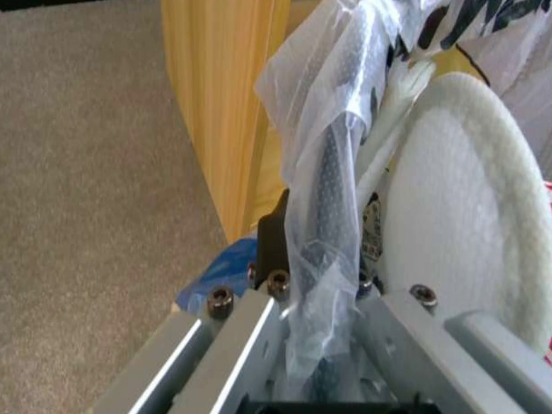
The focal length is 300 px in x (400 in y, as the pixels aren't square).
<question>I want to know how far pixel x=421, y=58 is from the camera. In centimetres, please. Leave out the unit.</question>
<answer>14.1</answer>
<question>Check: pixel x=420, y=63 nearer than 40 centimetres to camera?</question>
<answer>yes</answer>
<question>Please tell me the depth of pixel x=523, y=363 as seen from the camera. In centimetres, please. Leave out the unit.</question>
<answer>6.9</answer>
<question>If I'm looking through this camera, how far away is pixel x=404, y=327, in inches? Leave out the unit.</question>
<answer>3.1</answer>
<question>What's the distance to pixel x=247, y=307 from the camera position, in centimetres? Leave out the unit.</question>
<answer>8.6</answer>
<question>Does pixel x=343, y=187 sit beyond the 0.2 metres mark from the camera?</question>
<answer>no</answer>
